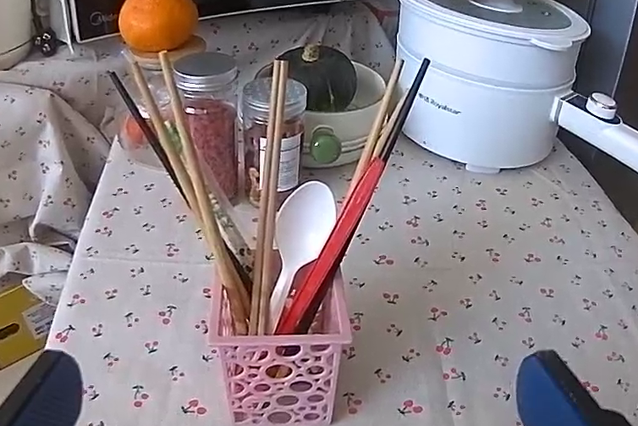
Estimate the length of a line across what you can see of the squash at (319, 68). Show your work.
Real size ≈ 8.1 cm
Edges: (309, 44), (339, 111)
Size in the image = √((339 - 309)² + (111 - 44)²) = 73 px
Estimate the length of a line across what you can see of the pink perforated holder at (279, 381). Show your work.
Real size ≈ 7.0 cm
Edges: (216, 356), (342, 351)
Size in the image = √((342 - 216)² + (356 - 351)²) = 126 px
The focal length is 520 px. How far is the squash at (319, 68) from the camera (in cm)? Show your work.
Distance = focal length × real size / size in the image = 520 × 8.1 / 73 = 57.7 cm
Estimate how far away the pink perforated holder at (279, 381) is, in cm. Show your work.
Distance = focal length × real size / size in the image = 520 × 7.0 / 126 = 28.9 cm
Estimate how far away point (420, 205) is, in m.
0.531
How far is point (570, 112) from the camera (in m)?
0.506
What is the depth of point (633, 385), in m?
0.344
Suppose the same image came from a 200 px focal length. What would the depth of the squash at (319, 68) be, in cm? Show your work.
Distance = focal length × real size / size in the image = 200 × 8.1 / 73 = 22.2 cm
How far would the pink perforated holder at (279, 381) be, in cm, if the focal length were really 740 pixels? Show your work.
Distance = focal length × real size / size in the image = 740 × 7.0 / 126 = 41.1 cm
